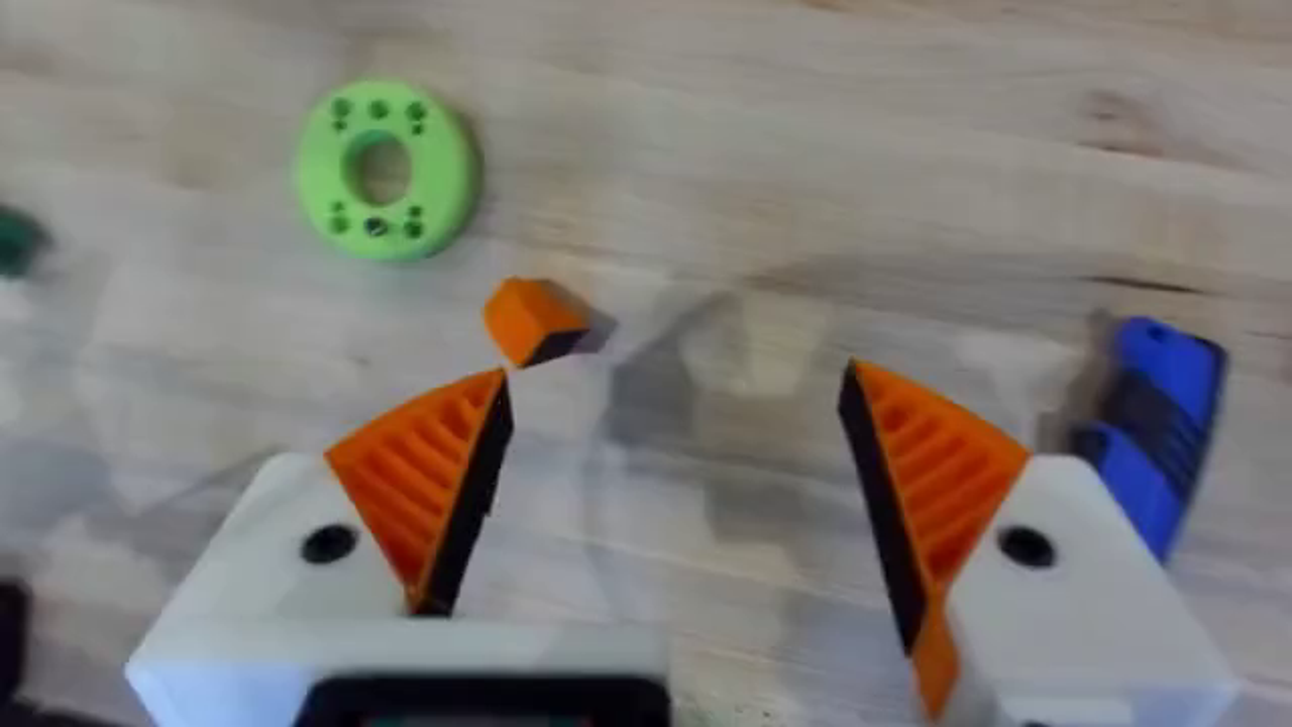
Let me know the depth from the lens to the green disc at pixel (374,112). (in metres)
about 0.37 metres
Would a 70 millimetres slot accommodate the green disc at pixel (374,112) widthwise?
no
